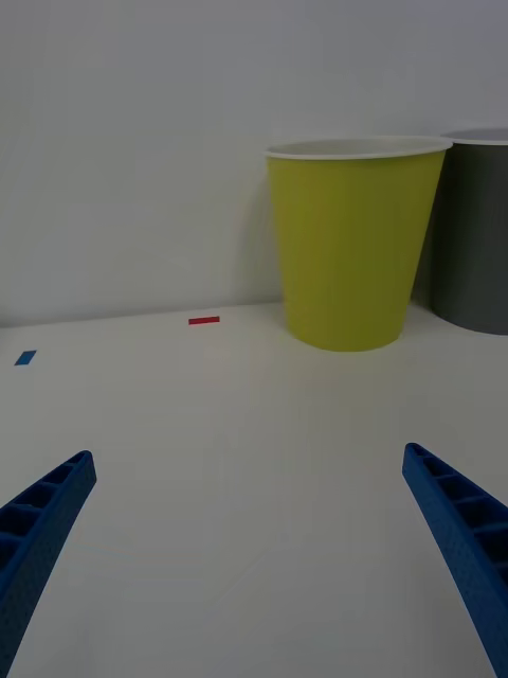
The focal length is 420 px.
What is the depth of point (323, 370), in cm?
47.7
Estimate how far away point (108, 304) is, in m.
0.638
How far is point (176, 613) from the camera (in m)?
0.250
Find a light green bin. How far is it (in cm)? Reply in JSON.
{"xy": [355, 253], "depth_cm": 43.8}
